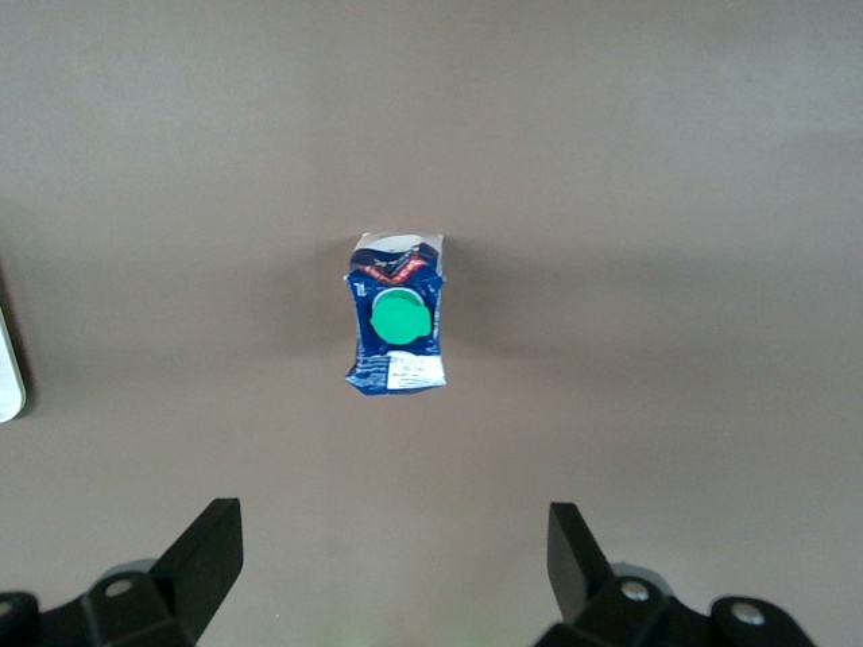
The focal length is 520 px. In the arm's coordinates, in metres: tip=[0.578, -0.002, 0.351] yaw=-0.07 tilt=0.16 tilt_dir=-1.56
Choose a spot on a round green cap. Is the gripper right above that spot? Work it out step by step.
Round green cap: pixel (399, 313)
Going straight down, the gripper lands at: (410, 352)
Error right in the picture ≈ -0.006 m
Error up in the picture ≈ 0.026 m
Picture right, in the arm's axes = (cos(yaw), sin(yaw)) = (cos(-0.07), sin(-0.07)) = (0.998, -0.070)
Picture up, in the arm's axes = (-sin(yaw), cos(yaw)) = (0.070, 0.998)
Move = error right × picture right + error up × picture up = -0.006 × (0.998, -0.070) + 0.026 × (0.070, 0.998) = (-0.004, 0.026) m
Goal = tip + move = (0.578, -0.002) + (-0.004, 0.026) = (0.574, 0.024) m
Length of the move = √((-0.004)² + 0.026²) = 0.026 m
Lined up (within 0.02 m)? 0.026 ≥ 0.02, so no
